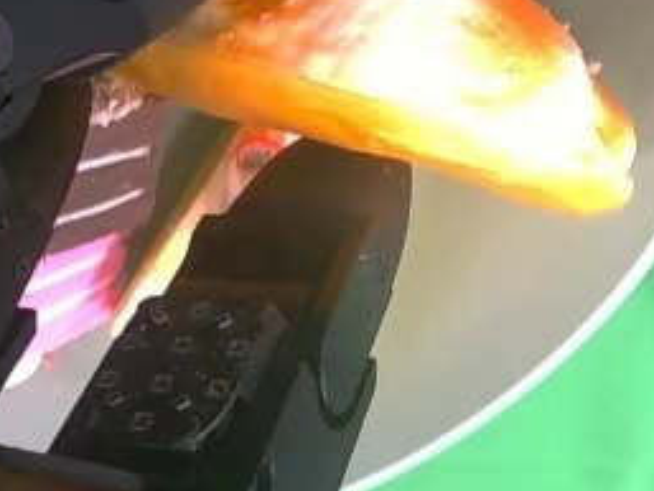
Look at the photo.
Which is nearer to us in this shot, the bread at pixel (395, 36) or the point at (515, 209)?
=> the bread at pixel (395, 36)
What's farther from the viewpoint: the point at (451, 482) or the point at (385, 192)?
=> the point at (451, 482)
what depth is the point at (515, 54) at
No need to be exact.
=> 155 mm
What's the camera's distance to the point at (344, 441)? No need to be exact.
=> 153 mm
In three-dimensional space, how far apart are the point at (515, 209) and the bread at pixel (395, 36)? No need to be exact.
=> 81 mm
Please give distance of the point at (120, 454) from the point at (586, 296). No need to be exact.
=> 116 mm
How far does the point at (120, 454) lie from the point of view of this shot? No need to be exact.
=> 123 mm
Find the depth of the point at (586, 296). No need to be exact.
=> 208 mm
